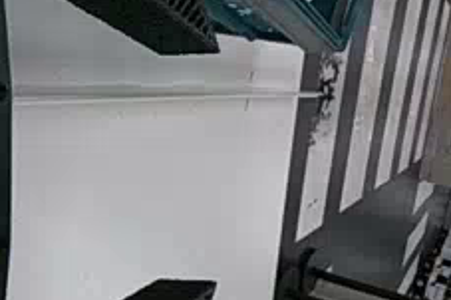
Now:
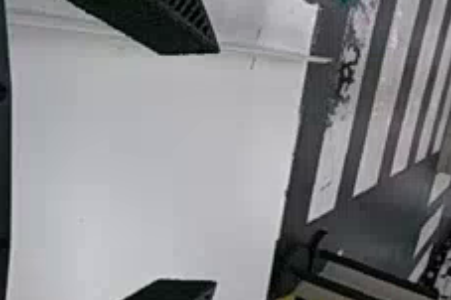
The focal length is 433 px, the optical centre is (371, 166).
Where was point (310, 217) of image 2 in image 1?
[299, 236]
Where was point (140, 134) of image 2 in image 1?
[140, 190]
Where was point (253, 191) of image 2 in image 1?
[251, 231]
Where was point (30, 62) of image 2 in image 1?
[32, 135]
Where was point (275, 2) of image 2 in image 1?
[265, 44]
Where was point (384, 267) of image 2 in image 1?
[373, 280]
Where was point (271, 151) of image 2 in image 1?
[267, 189]
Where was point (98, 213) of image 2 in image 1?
[102, 276]
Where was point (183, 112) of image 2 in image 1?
[182, 162]
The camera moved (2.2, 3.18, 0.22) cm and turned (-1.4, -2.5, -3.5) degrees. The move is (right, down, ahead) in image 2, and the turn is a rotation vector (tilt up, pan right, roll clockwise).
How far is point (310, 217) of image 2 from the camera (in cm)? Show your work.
In image 1: (299, 236)
Lens distortion: small
Corrected for the turn = (299, 236) rotated by (1.4, 2.5, 3.5) degrees = (315, 221)
Disparity in x = 315 - 310 = 5 px, too small to triangulate
Estimated depth: about 277.8 cm
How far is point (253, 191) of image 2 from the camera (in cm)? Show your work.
In image 1: (251, 231)
Lens distortion: small
Corrected for the turn = (251, 231) rotated by (1.4, 2.5, 3.5) degrees = (268, 213)
Disparity in y = 213 - 191 = 22 px
Pixels from centre = 213 - 166 = 47 px
Depth = (focal length * move down - pixels from centre * move ahead) / disparity = (433 * 3.18 - 47 * 0.22) / 22 = (1376.94 - 10.34) / 22 = 1366.6 / 22 = 62.1 cm
